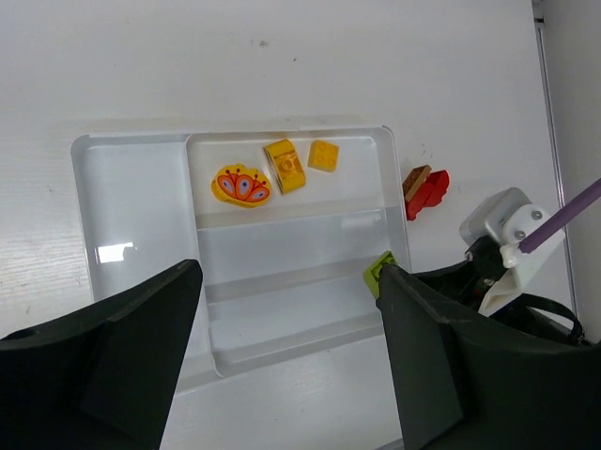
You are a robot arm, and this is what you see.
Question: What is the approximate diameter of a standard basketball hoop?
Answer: A standard basketball hoop has an inner diameter of approximately 46 centimetres, or 18 inches.

Question: Please report the distance between the lens and the orange brick at (415,178).
Answer: ~51.4 centimetres

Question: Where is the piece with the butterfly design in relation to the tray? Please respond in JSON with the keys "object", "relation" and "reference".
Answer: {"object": "piece with butterfly design", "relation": "in", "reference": "tray"}

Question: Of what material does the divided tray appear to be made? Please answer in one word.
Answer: Plastic

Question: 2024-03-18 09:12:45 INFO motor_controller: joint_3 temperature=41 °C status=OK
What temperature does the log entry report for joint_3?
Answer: The log entry reports a temperature of 41 °C for joint_3.

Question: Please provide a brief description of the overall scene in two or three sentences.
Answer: A light-coloured, divided tray rests on a white surface and holds several small, colourful objects. A few more small pieces lie just outside the tray on its right side. Dark gripper fingers extend into the view from the bottom, and a white and black device with a purple rod is visible at the right.

